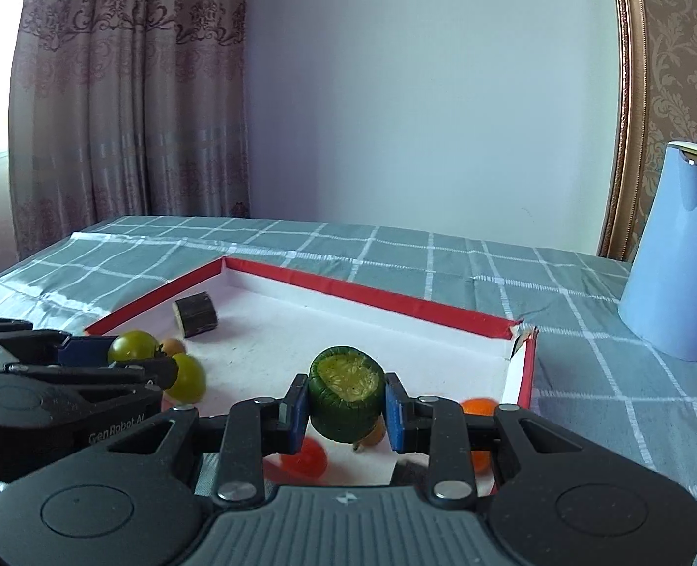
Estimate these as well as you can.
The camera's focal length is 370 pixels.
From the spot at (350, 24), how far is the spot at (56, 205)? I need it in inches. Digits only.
40.5
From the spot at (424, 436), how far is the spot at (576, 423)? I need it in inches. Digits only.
8.0
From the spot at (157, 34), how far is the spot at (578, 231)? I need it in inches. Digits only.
52.9
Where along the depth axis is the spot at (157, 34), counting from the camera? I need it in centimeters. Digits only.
78.8
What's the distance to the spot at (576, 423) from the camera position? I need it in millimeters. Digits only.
218
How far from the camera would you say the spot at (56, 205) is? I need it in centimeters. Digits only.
76.0
